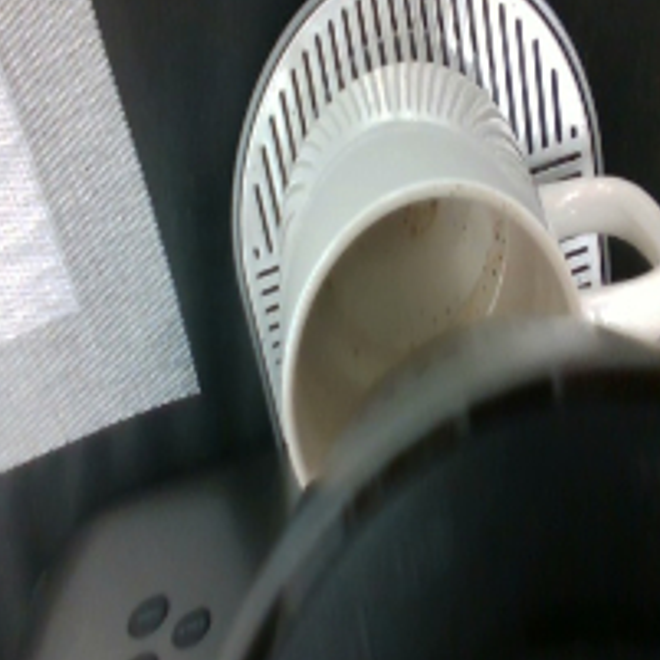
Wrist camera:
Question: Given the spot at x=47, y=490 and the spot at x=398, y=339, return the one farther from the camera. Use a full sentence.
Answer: Between the spot at x=47, y=490 and the spot at x=398, y=339, the greater distance from the camera belongs to the spot at x=47, y=490.

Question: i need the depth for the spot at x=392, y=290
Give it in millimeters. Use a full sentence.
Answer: The image puts the spot at x=392, y=290 at a depth of 332 mm.

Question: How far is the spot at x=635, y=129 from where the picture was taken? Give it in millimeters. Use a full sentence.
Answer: From where the picture was taken, the spot at x=635, y=129 is about 339 mm away.

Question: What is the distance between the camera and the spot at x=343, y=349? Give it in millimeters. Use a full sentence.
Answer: Measured from the camera, the spot at x=343, y=349 is 328 mm away.

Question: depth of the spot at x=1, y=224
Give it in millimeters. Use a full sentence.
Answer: Judging by eye, the spot at x=1, y=224 is 351 mm from the camera.

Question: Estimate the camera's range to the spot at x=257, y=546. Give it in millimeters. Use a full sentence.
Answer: Measured from the camera, the spot at x=257, y=546 is 321 mm away.

